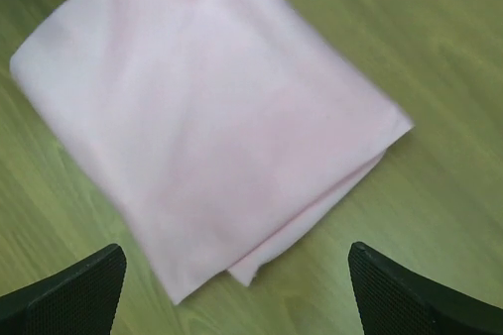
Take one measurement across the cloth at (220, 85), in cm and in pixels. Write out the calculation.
Physical size: about 18.8 cm
Opposite edges: (103, 189), (299, 17)
Apparent size = sqrt((299 - 103)^2 + (189 - 17)^2) = 261 px
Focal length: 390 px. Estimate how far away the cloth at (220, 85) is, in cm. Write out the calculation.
Depth = focal length * physical size / apparent size = 390 * 18.8 / 261 = 28.1 cm
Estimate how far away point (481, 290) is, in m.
0.275
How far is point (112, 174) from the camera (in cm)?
27.8
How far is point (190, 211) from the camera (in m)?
0.275
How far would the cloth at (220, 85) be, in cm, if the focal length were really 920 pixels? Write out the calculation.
Depth = focal length * physical size / apparent size = 920 * 18.8 / 261 = 66.3 cm
